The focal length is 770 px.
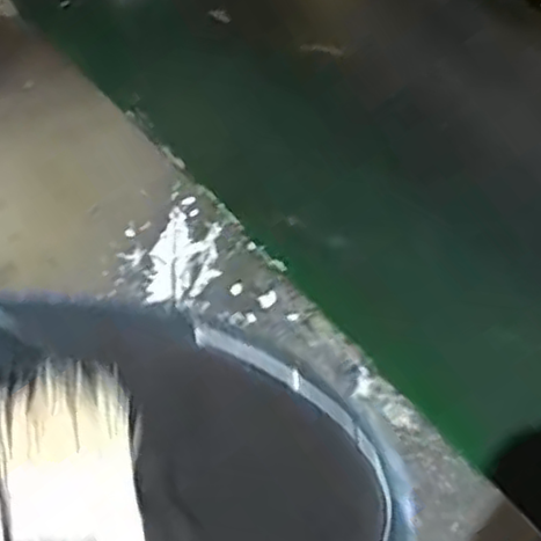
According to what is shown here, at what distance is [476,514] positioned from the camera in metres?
0.44

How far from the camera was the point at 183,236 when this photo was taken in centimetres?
53.3

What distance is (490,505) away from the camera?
448 mm

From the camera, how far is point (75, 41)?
71.3 cm

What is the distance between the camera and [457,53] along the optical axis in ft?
2.59

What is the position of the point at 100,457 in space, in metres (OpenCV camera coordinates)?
(-0.046, 0.050, 0.201)

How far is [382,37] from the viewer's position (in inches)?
31.09

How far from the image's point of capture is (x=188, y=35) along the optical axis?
750 millimetres

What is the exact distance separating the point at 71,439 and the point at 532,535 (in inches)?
12.74

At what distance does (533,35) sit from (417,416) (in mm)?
473

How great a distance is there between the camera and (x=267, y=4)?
2.570 feet

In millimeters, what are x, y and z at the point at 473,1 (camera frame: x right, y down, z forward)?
(201, -272, 808)

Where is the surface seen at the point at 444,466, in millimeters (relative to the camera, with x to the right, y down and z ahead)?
(98, 113, 459)

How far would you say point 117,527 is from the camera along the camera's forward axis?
0.19 metres
